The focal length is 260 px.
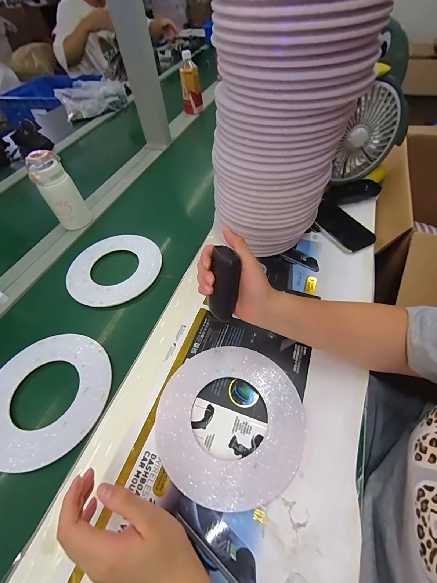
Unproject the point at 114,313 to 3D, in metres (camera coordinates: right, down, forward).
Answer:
(-0.193, 0.040, 0.480)

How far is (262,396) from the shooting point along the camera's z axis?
36.2 cm

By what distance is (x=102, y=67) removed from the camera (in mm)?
1708

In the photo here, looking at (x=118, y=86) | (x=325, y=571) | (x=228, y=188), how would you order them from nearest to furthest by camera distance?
(x=325, y=571) < (x=228, y=188) < (x=118, y=86)

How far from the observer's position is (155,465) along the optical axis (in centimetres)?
32.8

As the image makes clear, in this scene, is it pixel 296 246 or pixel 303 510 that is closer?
pixel 303 510

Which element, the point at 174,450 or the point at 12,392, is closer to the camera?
the point at 174,450

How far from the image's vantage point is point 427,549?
222 mm

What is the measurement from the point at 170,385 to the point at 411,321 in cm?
33.9

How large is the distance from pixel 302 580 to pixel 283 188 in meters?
0.516

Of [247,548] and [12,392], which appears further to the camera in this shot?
[12,392]

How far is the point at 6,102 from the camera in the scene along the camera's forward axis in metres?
1.420

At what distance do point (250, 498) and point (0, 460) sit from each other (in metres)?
0.323

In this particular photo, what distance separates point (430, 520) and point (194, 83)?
1.250 metres

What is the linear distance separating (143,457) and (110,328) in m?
0.219

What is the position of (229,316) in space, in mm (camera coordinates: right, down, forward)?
(14, 33, 342)

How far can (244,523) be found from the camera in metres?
0.288

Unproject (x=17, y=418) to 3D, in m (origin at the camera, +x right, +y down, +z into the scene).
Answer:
(-0.288, 0.182, 0.370)

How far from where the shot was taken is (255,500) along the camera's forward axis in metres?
0.296

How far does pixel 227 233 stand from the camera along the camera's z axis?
31.6 centimetres

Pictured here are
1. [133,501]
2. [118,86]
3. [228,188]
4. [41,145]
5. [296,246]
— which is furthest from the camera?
[118,86]

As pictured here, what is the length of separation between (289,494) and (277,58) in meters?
0.545

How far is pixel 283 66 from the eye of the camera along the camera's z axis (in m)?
0.347
